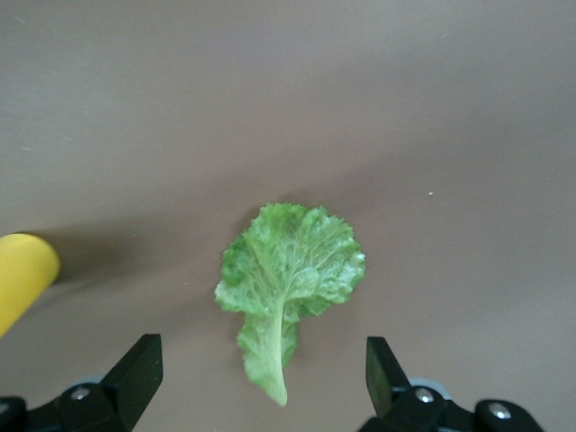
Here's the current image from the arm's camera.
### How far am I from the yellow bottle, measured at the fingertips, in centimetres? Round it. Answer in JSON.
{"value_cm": 19}

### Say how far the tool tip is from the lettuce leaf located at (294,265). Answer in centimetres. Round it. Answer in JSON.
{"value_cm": 12}

